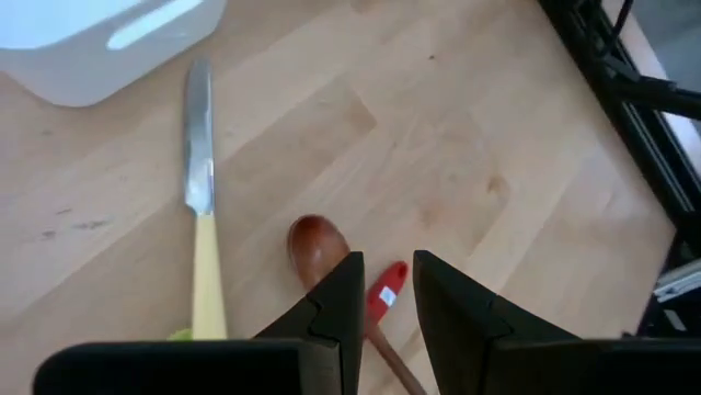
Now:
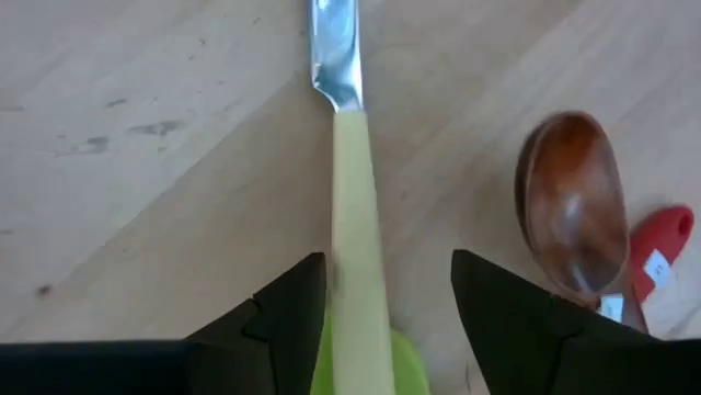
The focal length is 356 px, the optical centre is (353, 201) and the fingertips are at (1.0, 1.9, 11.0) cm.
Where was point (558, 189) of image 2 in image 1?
[309, 252]
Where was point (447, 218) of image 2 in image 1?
[267, 272]
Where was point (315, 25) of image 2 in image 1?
[190, 168]
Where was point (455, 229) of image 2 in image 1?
[272, 278]
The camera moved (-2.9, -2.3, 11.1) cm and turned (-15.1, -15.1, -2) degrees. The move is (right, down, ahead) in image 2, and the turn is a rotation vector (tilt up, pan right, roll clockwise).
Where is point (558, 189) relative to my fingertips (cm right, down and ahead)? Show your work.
Match in image 1: (309, 252)
Lens distortion: small
With the camera's turn undone = (309, 252) rotated by (15.1, 15.1, 2) degrees = (404, 157)
Disparity in x = 404 - 558 = -154 px
Pixels from centre = 404 - 353 = 51 px
Depth = (focal length * move right - pixels from centre * move ahead) / disparity = (356 * (-2.9) - 51 * 11.1) / (-154) = (-1032.4 - 566.1) / (-154) = -1598.5 / (-154) = 10.4 cm
Right of the camera = (x - centre x) * depth / focal length = (558 - 353) * 10.4 / 356 = 6.0 cm
Down from the camera = (y - centre y) * depth / focal length = (189 - 201) * 10.4 / 356 = -0.4 cm
Offset = (right, down, depth) - fingertips = (6.0, -0.4, 10.4) - (1.0, 1.9, 11.0) = (5.0, -2.3, -0.6) cm
Would closing now pinch that exact spot? no
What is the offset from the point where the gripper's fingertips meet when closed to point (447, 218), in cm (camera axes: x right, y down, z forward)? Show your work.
Match in image 1: (267, 272)
Lens distortion: small
With the camera's turn undone = (267, 272) rotated by (15.1, 15.1, 2) degrees = (363, 175)
Disparity in x = 363 - 447 = -84 px
Pixels from centre = 363 - 353 = 10 px
Depth = (focal length * move right - pixels from centre * move ahead) / disparity = (356 * (-2.9) - 10 * 11.1) / (-84) = (-1032.4 - 111) / (-84) = -1143.4 / (-84) = 13.6 cm
Right of the camera = (x - centre x) * depth / focal length = (447 - 353) * 13.6 / 356 = 3.6 cm
Down from the camera = (y - centre y) * depth / focal length = (218 - 201) * 13.6 / 356 = 0.6 cm
Offset = (right, down, depth) - fingertips = (3.6, 0.6, 13.6) - (1.0, 1.9, 11.0) = (2.6, -1.3, 2.6) cm
Would closing now pinch that exact spot? no
